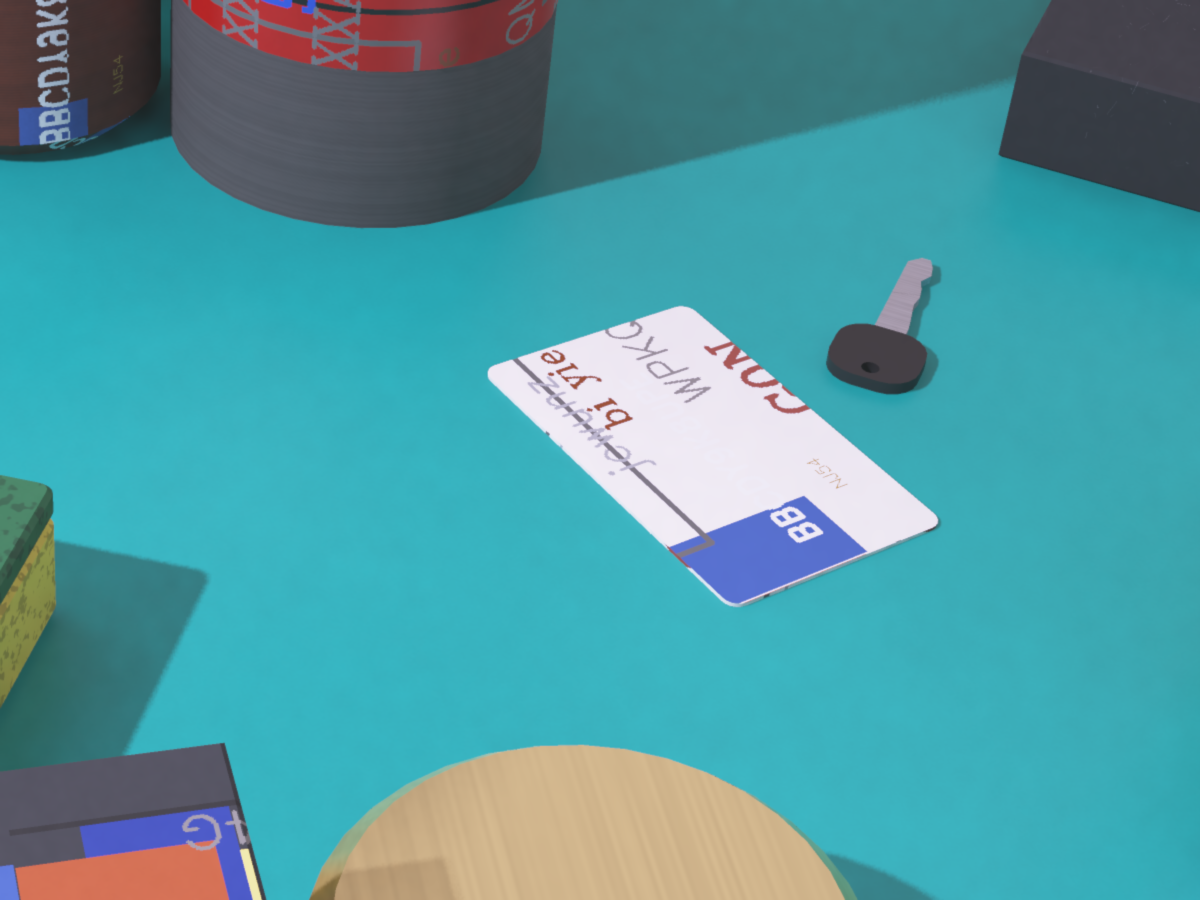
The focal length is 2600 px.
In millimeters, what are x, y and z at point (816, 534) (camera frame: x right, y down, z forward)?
(43, 17, 511)

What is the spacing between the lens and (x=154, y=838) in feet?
1.114

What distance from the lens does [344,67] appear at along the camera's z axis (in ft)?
1.830

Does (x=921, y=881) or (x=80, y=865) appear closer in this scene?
(x=80, y=865)

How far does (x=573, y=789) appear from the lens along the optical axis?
1.311 feet

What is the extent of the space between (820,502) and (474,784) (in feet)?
0.469

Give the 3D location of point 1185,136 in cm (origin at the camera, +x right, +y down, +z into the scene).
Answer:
(13.9, -7.5, 61.8)

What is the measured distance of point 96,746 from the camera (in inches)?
17.52

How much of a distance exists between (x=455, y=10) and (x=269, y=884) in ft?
0.696

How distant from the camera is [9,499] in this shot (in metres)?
0.450

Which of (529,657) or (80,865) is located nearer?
(80,865)

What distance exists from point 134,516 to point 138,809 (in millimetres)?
158

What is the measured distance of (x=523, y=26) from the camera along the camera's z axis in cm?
57.3

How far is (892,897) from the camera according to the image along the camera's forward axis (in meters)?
0.437

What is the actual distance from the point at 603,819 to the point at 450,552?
11.1 cm

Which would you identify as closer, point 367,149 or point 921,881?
point 921,881

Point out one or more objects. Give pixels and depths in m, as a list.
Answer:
- key (885, 341): 0.564 m

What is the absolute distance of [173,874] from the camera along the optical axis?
33.5 centimetres
